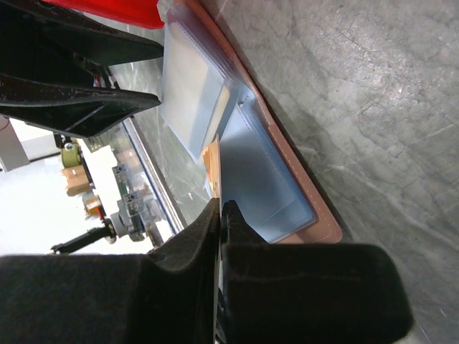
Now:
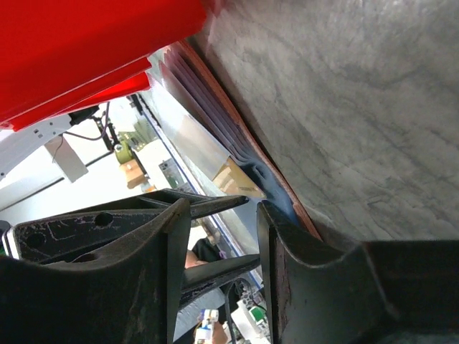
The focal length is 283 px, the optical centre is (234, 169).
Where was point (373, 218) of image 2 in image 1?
[360, 130]
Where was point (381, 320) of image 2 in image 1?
on the gripper
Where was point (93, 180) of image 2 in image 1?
[29, 182]
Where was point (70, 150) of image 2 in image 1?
[14, 137]
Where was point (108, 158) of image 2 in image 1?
[52, 160]
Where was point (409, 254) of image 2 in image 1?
on the gripper
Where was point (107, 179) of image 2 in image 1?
[46, 182]
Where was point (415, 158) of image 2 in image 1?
[409, 49]
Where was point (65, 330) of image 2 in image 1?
on the gripper
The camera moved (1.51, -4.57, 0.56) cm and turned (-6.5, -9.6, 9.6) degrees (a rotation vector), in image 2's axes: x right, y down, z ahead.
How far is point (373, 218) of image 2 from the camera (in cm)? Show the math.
Match in image 1: (360, 130)
Lens distortion: small
With the camera's turn undone = (360, 130) rotated by (6.5, 9.6, -9.6) degrees = (414, 64)
Shift in y = 64 − 218 = -154 px
Pixels from centre = 64 − 169 = -105 px
Depth = (focal length × move down − pixels from centre × move ahead) / shift = (283 × (-4.57) − (-105) × 0.56) / (-154) = (-1293.31 − (-58.8)) / (-154) = -1234.51 / (-154) = 8.0 cm
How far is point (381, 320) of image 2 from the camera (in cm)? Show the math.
Match in image 1: it moves with the camera, so can't triangulate
Estimated depth ≈ 2.9 cm
